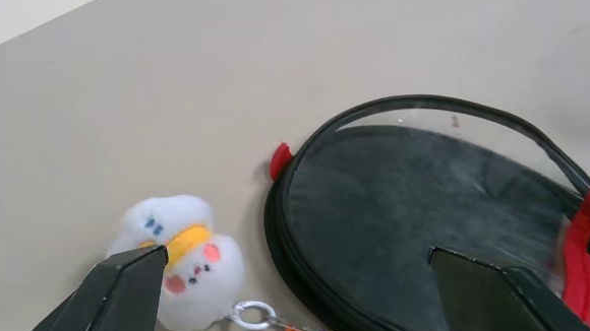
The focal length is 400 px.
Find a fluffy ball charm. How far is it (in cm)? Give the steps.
Location: (203, 271)
Opposite edges: (138, 204), (225, 316)
Apparent size = √((225 − 138)² + (316 − 204)²) = 142 px
True size ≈ 6.5 cm
Depth = focal length × true size / apparent size = 400 × 6.5 / 142 = 18.3 cm
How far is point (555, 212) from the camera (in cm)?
23.5
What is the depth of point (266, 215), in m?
0.234
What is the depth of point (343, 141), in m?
0.257
